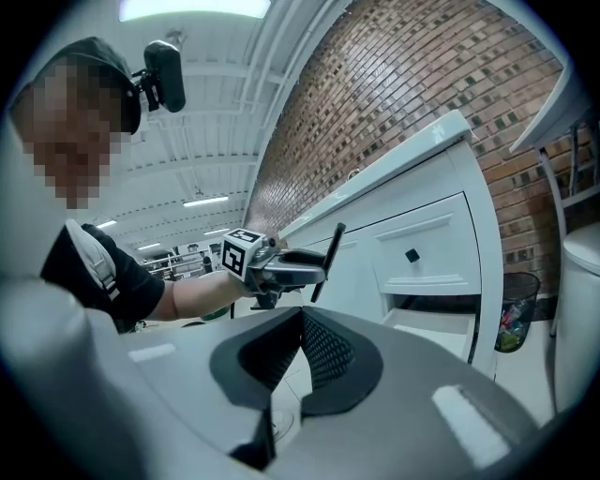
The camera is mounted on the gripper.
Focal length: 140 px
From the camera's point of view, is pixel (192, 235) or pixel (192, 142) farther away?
pixel (192, 235)
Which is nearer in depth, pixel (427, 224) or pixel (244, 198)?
pixel (427, 224)
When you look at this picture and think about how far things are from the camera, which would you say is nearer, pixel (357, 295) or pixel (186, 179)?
pixel (357, 295)
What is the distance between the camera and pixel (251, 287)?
0.24m
